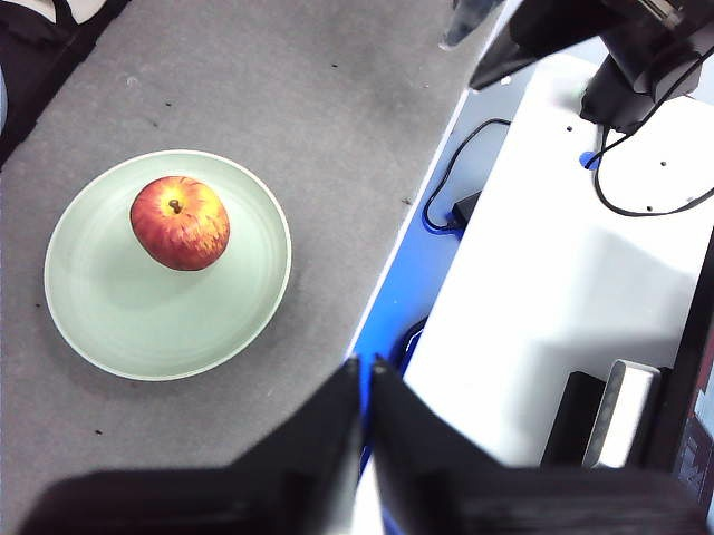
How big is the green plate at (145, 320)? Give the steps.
Physical span ≈ 19.8 cm
Edges: (45, 264), (290, 264)
Span in the image = 290 − 45 = 245 px
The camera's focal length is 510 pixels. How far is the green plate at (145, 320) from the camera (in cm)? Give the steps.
Distance from the camera = focal length × physical span / span in the image = 510 × 19.8 / 245 = 41.2 cm
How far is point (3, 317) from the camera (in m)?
0.428
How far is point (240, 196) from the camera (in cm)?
45.0
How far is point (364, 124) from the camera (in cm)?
48.5
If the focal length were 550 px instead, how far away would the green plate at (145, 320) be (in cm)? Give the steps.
Distance from the camera = focal length × physical span / span in the image = 550 × 19.8 / 245 = 44.4 cm
